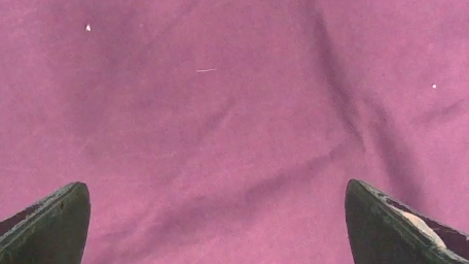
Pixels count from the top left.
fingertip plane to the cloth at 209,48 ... 0.103 meters
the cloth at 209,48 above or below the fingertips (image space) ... above
